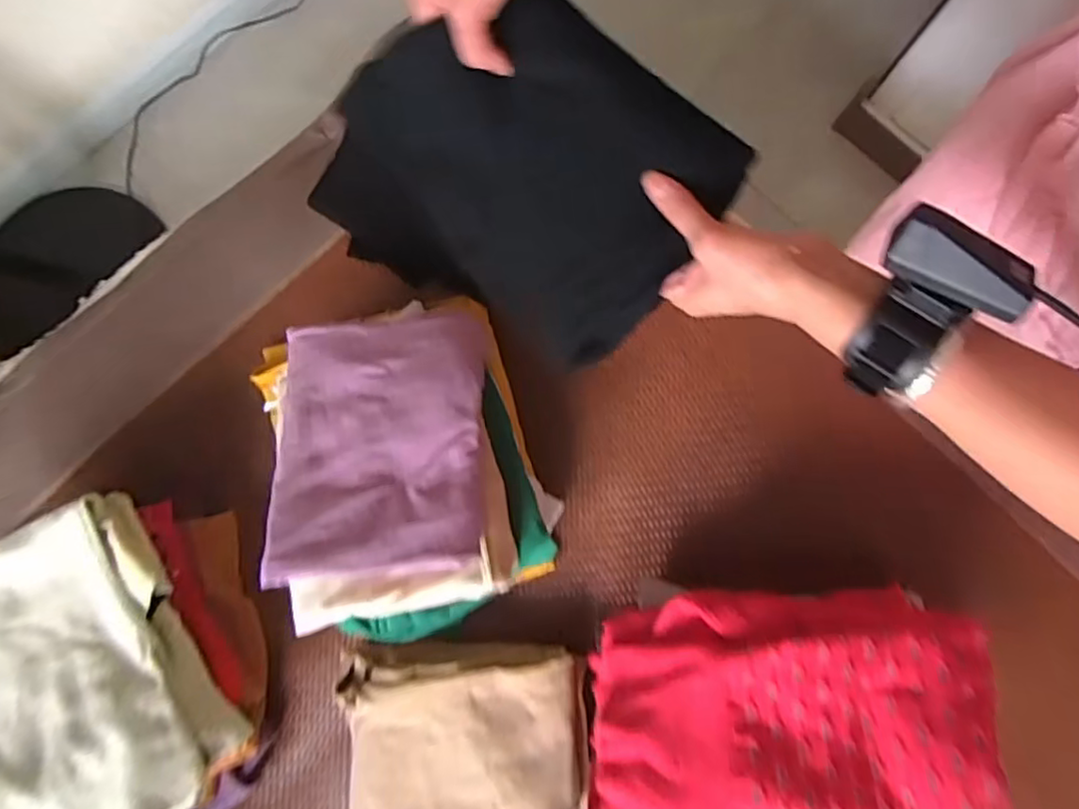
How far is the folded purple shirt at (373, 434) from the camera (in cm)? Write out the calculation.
Edge pixels: (378, 317), (380, 578)
Real size ≈ 21.3 cm
Apparent size = √((380 - 378)² + (578 - 317)²) = 261 px
Focal length ≈ 640 px
Depth = focal length × real size / apparent size = 640 × 21.3 / 261 = 52.2 cm
